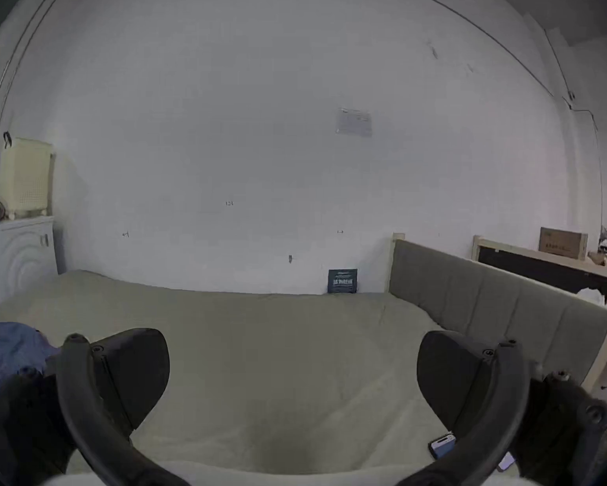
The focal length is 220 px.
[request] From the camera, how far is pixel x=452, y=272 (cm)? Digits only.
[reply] 74.5
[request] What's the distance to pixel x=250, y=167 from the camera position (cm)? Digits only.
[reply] 109.0
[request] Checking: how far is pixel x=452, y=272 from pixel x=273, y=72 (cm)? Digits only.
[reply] 133.9
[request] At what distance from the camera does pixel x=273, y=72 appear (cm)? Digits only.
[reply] 100.4
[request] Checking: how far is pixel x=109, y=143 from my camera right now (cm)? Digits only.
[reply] 90.7
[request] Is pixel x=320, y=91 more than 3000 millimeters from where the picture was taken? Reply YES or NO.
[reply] NO
